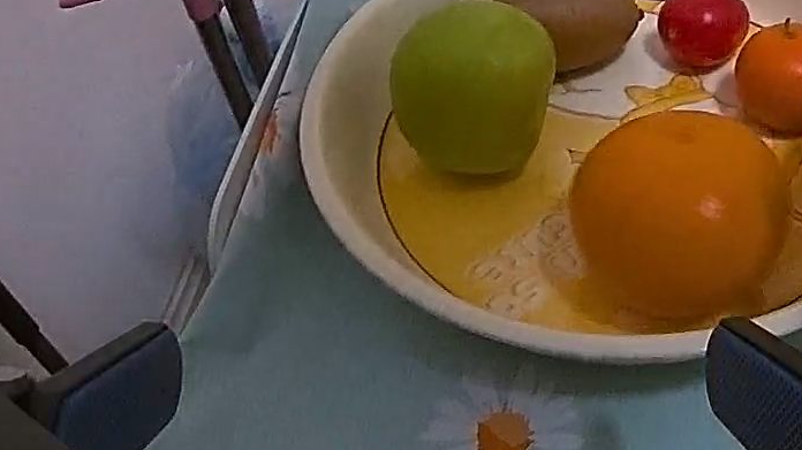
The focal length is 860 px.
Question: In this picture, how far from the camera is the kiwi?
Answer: Around 28.9 cm.

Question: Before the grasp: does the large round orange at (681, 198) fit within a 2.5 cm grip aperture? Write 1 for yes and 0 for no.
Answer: 0

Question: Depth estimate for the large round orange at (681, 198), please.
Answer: Around 20.3 cm.

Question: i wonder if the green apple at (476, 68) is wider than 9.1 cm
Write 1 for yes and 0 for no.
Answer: 0

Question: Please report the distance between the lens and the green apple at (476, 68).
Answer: Around 24.7 cm.

